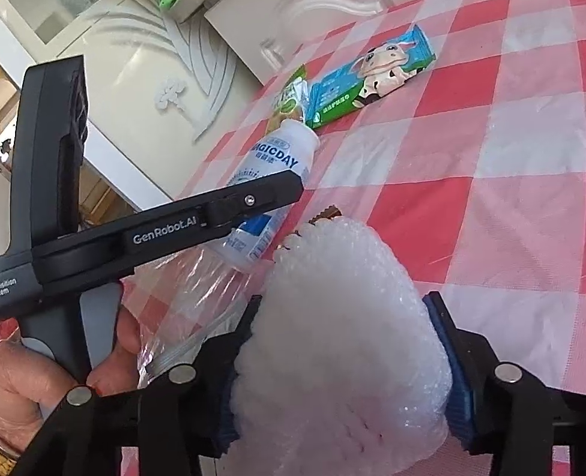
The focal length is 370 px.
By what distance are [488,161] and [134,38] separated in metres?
0.686

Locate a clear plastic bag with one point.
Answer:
(184, 292)

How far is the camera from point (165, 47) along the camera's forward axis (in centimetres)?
62.4

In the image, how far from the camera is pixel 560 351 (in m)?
0.092

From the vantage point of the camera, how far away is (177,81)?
659mm

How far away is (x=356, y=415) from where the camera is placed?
0.084m

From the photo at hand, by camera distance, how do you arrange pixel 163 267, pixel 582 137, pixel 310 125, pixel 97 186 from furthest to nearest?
1. pixel 97 186
2. pixel 163 267
3. pixel 310 125
4. pixel 582 137

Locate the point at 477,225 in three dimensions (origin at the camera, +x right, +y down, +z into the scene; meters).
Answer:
(0.079, -0.004, 0.144)

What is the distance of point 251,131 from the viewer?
41.0cm

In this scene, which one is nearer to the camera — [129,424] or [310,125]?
[129,424]

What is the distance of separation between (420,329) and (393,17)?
1.320 ft

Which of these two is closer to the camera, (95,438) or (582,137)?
(95,438)

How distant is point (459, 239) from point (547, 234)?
0.130ft

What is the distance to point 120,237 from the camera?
5.07 inches

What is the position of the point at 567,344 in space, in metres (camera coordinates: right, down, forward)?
(0.087, 0.037, 0.092)

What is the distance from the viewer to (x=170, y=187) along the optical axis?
2.229ft

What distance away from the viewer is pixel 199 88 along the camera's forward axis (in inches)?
27.07

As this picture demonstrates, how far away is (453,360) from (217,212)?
0.105 m
